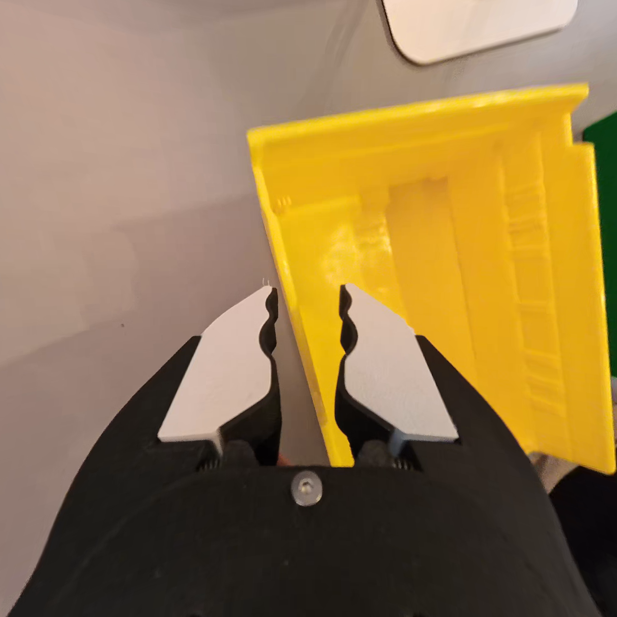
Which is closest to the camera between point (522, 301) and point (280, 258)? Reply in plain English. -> Point (280, 258) sits closer.
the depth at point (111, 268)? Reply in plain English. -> Estimated at 19.6 centimeters.
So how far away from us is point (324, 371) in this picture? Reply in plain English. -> 23.9 centimeters or so.
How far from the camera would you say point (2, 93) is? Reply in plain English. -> Approximately 17.0 centimeters.
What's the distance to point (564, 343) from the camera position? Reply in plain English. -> 20.1 centimeters, roughly.
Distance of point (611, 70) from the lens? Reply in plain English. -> Looks like 29.3 centimeters.
